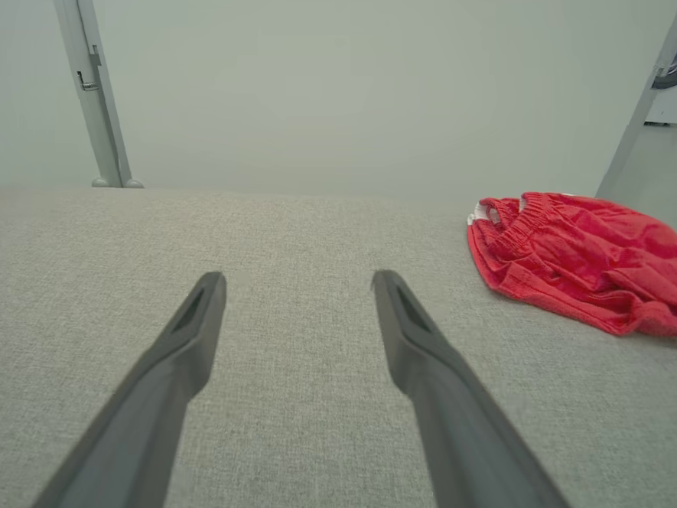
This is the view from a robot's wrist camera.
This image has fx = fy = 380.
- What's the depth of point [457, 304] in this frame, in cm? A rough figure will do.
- Around 29cm.
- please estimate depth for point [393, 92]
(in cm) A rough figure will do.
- I'd say 65cm.
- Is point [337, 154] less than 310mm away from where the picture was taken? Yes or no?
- No
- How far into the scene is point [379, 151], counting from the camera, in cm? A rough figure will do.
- Approximately 70cm.
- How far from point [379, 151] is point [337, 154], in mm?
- Roughly 76mm in a straight line.
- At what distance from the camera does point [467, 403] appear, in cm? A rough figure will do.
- I'd estimate 7cm.
